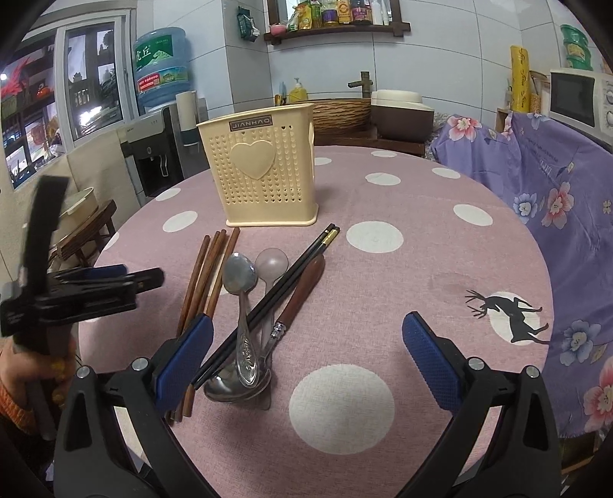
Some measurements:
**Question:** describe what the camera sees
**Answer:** A gripper reaches over a pink table with white dots that holds spoons, chopsticks and a plastic basket, with kitchen items behind it.

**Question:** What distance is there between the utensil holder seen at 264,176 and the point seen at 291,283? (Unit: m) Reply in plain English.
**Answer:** Close to 0.140 metres.

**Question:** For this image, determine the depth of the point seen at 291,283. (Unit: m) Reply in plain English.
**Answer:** The depth is 0.220 metres.

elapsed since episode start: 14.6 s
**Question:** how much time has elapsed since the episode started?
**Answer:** 14.6 s

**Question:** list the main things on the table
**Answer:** spoons, chopsticks, a ladle, a plastic basket

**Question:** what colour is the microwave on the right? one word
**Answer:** white

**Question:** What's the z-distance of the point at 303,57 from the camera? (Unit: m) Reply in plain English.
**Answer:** Looks like 0.976 metres.

